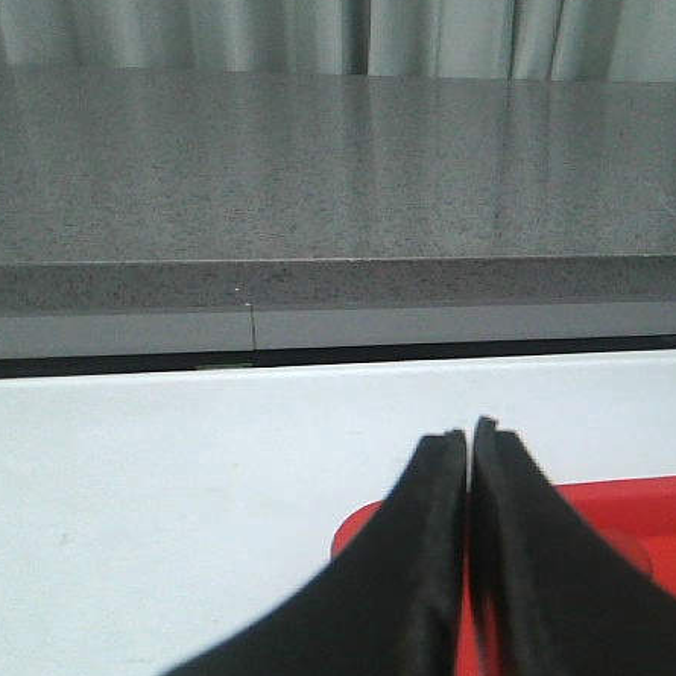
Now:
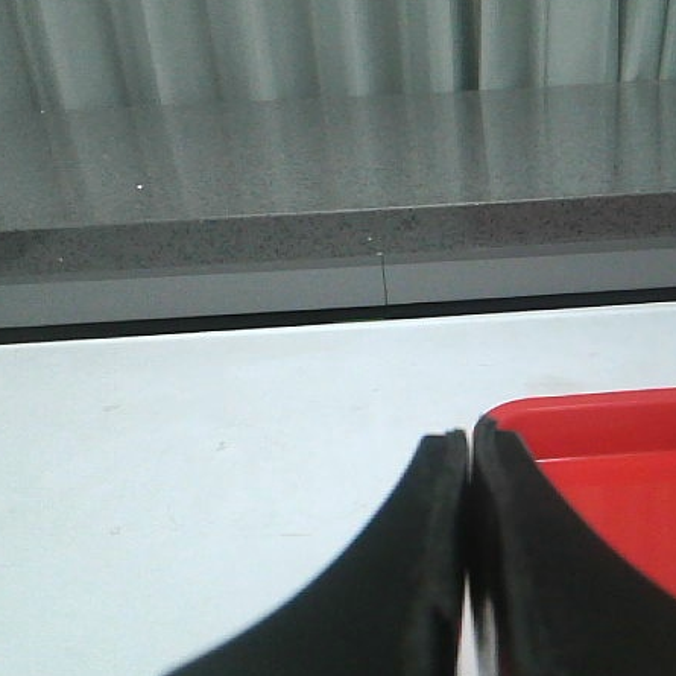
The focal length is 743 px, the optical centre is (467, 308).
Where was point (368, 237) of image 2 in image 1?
[235, 288]
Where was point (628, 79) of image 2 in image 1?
[519, 77]
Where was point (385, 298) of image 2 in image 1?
[252, 343]
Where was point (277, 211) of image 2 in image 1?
[133, 257]
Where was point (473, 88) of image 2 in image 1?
[361, 72]
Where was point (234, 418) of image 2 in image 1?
[80, 501]
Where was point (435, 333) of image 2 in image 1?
[304, 388]
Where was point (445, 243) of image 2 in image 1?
[318, 296]
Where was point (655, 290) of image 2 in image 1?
[527, 344]
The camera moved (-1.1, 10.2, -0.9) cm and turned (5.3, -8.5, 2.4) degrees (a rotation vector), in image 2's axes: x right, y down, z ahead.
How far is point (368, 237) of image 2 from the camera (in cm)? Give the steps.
Same point in image 1: (235, 288)
Lens distortion: small
Without the rotation = (235, 288) rotated by (-5.3, 8.5, -2.4) degrees = (352, 364)
Parallax in y = 364 - 237 = 127 px
Pixels from centre = 364 - 308 = 56 px
Depth = (focal length * move down - pixels from centre * move ahead) / parallax = (743 * 10.2 - 56 * (-0.9)) / 127 = (7578.6 - (-50.4)) / 127 = 7629 / 127 = 60.1 cm
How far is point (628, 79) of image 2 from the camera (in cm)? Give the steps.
Same point in image 1: (519, 77)
Lens distortion: small
Without the rotation = (519, 77) rotated by (-5.3, 8.5, -2.4) degrees = (621, 142)
Parallax in y = 142 - 79 = 63 px
Pixels from centre = 142 - 308 = -166 px
Depth = (focal length * move down - pixels from centre * move ahead) / parallax = (743 * 10.2 - (-166) * (-0.9)) / 63 = (7578.6 - 149.4) / 63 = 7429.2 / 63 = 117.9 cm
